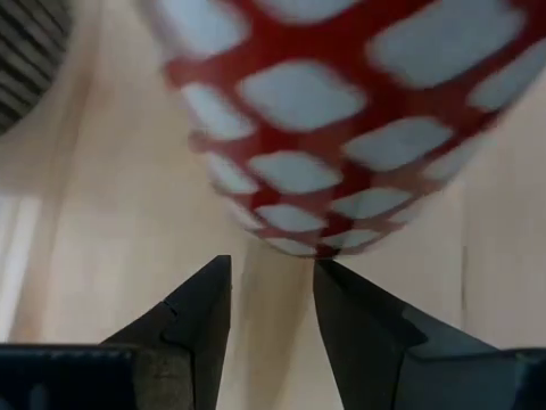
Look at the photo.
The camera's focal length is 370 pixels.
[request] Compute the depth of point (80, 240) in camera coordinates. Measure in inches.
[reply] 6.0
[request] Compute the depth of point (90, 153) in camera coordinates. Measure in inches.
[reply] 6.4
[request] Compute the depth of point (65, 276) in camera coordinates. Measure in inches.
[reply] 5.9
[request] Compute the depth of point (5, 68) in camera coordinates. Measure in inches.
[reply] 5.5
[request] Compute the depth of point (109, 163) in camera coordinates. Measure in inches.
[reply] 6.3
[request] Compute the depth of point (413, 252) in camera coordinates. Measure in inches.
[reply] 5.9
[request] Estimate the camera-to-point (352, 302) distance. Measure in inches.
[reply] 3.1
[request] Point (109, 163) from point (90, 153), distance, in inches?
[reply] 0.4
